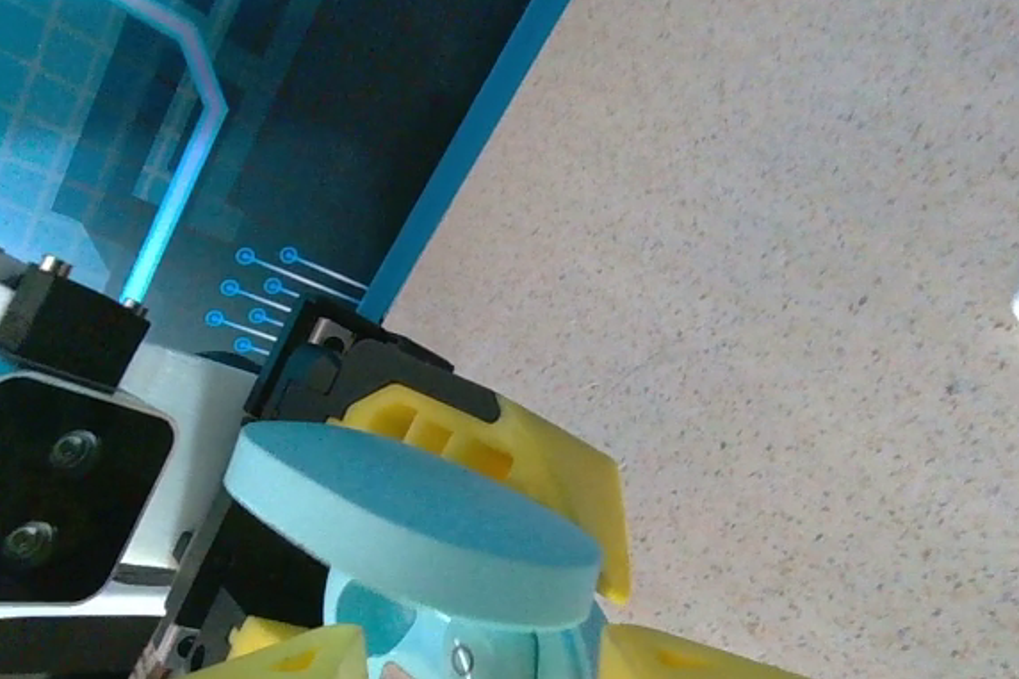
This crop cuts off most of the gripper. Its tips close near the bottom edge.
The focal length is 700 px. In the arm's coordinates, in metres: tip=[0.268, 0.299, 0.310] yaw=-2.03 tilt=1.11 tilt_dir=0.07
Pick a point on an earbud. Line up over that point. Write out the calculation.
Earbud: at (490, 665)
Where the gripper would land: (528, 662)
Offset right in the picture: about -0.007 m
Offset up in the picture: about 0.000 m
Picture right, in the arm's axes = (cos(yaw), sin(yaw)) = (cos(-2.03), sin(-2.03)) = (-0.443, -0.896)
Picture up, in the arm's axes = (-sin(yaw), cos(yaw)) = (0.896, -0.443)
Move = offset right * picture right + offset up * picture up = -0.007 * (-0.443, -0.896) + 0.000 * (0.896, -0.443) = (0.003, 0.006) m
Target = tip + move = (0.268, 0.299) + (0.003, 0.006) = (0.271, 0.305) m
Distance to move = sqrt(0.003^2 + 0.006^2) = 0.007 m
Lined up before the move (within 0.02 m)? 0.007 < 0.02, so yes
